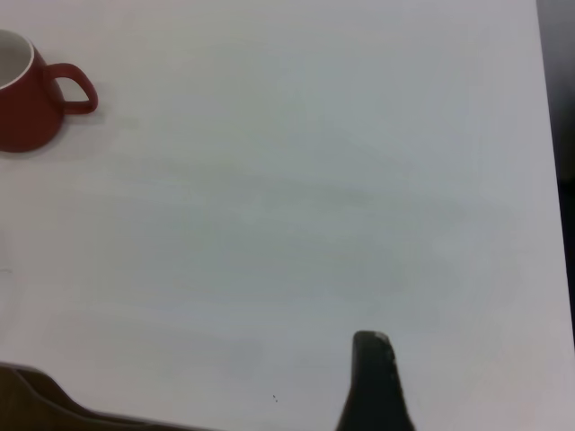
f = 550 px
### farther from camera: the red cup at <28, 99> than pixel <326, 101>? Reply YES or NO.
NO

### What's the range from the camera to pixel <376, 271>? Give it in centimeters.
50.0 centimeters

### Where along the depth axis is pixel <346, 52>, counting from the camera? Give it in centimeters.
62.3 centimeters

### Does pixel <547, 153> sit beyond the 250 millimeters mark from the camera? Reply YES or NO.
YES

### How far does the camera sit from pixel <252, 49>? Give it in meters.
0.620 meters

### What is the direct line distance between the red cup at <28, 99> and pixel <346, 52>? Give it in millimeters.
337 millimeters

